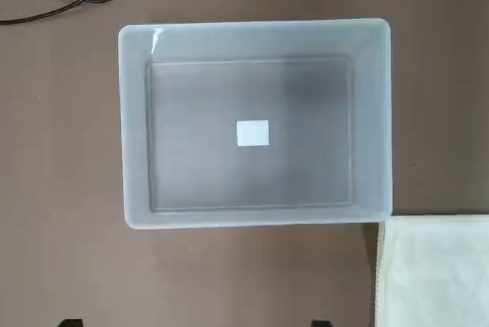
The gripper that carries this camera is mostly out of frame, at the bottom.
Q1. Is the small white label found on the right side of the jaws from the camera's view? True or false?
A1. true

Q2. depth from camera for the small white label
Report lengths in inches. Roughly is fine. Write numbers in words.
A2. twenty-two inches

